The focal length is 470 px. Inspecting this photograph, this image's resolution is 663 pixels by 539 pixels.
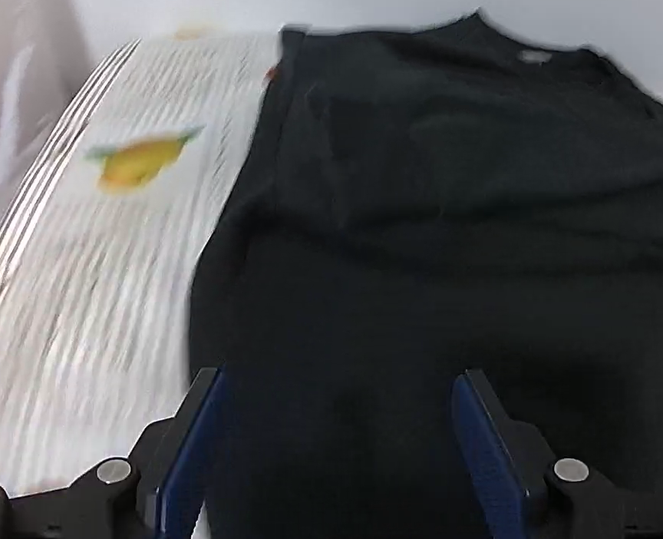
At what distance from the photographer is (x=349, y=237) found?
9.70 inches

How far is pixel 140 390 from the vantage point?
0.200 metres

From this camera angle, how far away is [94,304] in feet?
0.742

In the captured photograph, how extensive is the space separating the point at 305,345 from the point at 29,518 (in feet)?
0.505

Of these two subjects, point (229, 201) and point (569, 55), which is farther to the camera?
point (569, 55)

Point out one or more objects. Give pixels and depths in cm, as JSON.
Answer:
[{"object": "black T-shirt", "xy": [503, 262], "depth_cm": 26.2}]

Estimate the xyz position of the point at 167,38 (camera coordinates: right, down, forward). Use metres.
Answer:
(-0.172, -0.238, 0.428)

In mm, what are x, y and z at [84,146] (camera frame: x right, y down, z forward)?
(-183, -89, 306)

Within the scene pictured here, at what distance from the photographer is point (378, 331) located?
22.2cm

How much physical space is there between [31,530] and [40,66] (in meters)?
0.491

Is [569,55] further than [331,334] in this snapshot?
Yes

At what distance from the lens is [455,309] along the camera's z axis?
0.237 m

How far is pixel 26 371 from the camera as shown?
7.70 inches

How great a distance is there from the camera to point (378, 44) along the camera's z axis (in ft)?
1.265

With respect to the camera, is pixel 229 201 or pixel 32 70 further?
pixel 32 70

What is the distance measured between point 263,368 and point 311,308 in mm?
39

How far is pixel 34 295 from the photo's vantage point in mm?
224

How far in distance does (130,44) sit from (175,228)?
0.951ft
